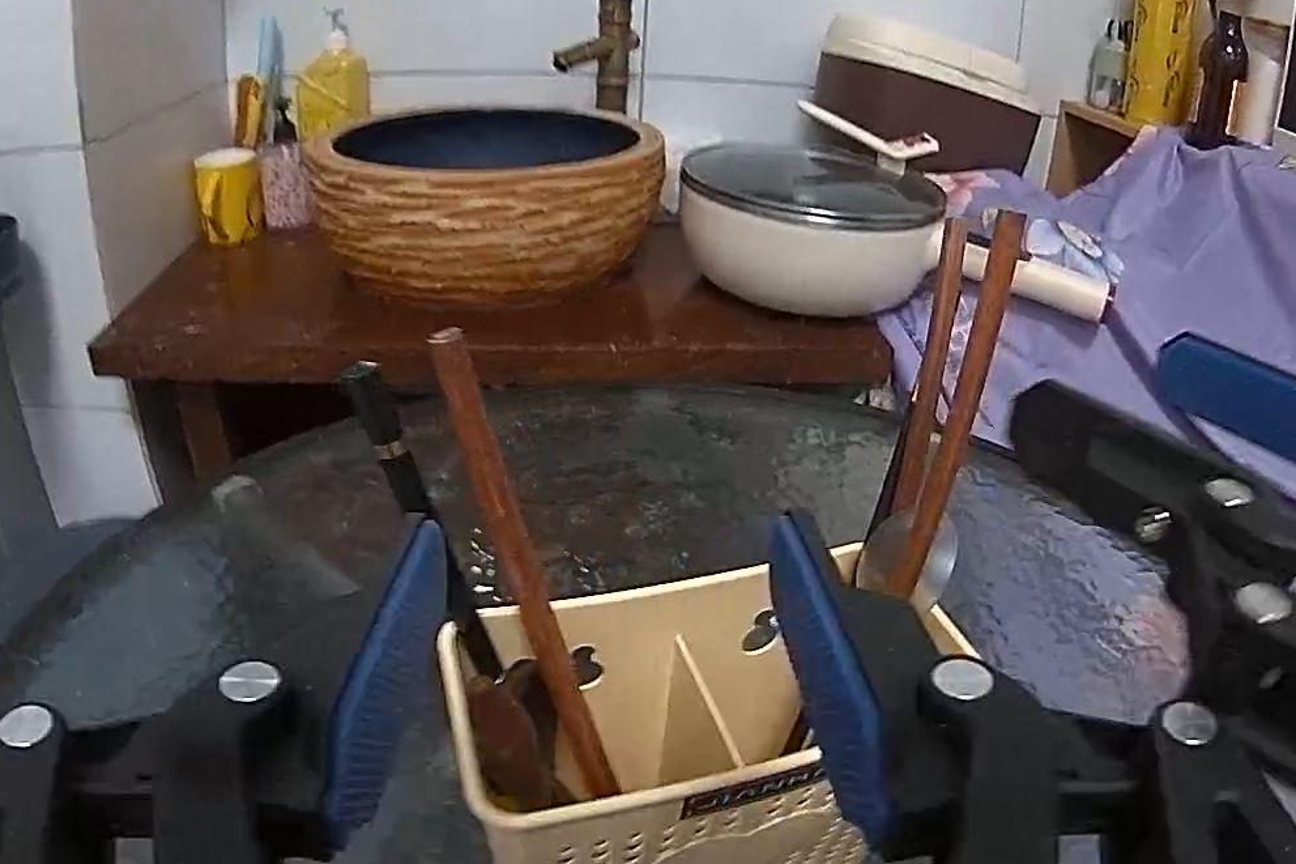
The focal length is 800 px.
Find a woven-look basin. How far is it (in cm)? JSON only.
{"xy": [489, 207], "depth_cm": 69.0}
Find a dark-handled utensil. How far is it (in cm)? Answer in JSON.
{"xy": [404, 475], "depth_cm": 19.2}
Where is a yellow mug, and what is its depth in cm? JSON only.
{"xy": [227, 196], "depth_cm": 90.6}
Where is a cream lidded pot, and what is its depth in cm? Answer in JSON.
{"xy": [809, 239], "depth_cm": 71.3}
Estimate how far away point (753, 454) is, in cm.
57.3
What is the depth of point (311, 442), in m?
0.560
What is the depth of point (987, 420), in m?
0.718
